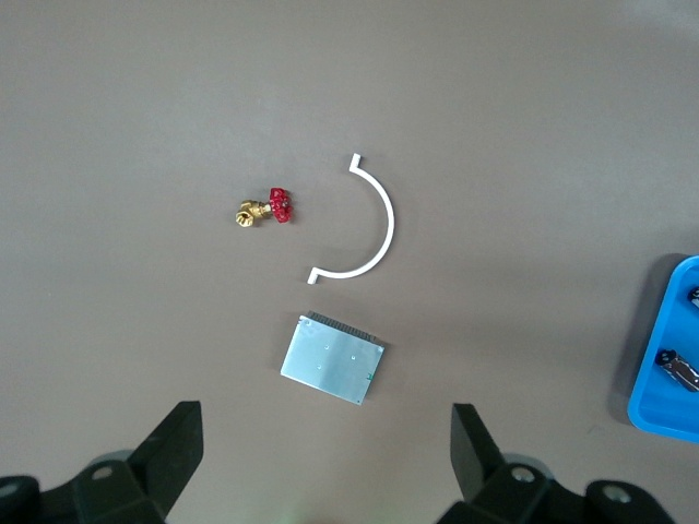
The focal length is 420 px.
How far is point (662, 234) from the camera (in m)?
0.593
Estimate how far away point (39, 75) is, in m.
0.633
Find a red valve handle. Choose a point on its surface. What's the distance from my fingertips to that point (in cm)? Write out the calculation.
Where the fingertips would meet: at (326, 426), depth: about 16.4 cm
Red valve handle: at (280, 201), depth: about 58.8 cm
Ahead = object depth - fingertip depth = 58.8 - 16.4 = 42.4 cm
Right of the fingertips: about -9.1 cm
Down from the fingertips: about -15.3 cm
Total distance = sqrt(ahead^2 + right^2 + down^2) = sqrt(42.4^2 + (-9.1)^2 + (-15.3)^2) = 46.0 cm
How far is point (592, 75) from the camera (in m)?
0.569
